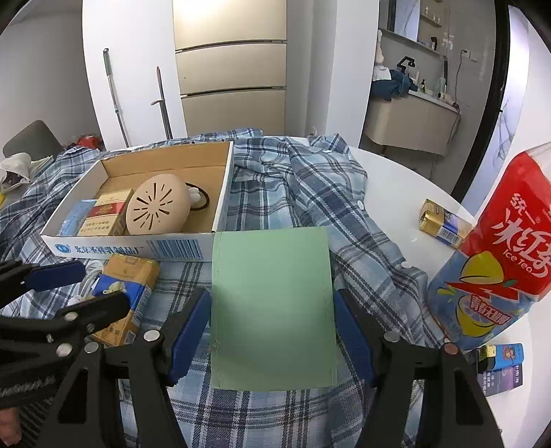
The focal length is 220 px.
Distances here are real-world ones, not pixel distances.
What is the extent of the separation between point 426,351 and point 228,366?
98mm

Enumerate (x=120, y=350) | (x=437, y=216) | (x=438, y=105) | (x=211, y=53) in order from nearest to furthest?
(x=120, y=350) < (x=437, y=216) < (x=211, y=53) < (x=438, y=105)

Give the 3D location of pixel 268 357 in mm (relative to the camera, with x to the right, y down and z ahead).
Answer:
(-3, 70, 102)

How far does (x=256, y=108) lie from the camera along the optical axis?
99.6 cm

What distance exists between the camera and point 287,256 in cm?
12.6

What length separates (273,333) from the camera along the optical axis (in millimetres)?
107

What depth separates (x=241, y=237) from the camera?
132mm

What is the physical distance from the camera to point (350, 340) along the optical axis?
0.084 m

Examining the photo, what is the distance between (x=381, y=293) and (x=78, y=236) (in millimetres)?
274

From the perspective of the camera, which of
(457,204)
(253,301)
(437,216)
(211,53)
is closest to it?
(253,301)

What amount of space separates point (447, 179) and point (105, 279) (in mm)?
2173

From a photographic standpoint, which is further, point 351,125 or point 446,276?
point 351,125

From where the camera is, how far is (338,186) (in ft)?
0.731

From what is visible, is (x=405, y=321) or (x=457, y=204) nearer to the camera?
(x=405, y=321)

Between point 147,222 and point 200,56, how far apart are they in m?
0.990

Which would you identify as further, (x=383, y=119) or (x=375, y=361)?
(x=383, y=119)

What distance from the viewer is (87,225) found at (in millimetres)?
193

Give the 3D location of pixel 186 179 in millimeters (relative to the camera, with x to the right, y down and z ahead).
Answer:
(-126, -65, 297)

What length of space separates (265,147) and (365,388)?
32.6cm

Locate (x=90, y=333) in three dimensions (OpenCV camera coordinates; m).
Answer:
(-0.096, 0.056, 0.075)

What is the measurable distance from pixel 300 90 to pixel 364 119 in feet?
1.768

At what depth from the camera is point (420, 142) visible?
123.8 centimetres

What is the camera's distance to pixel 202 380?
0.123 metres
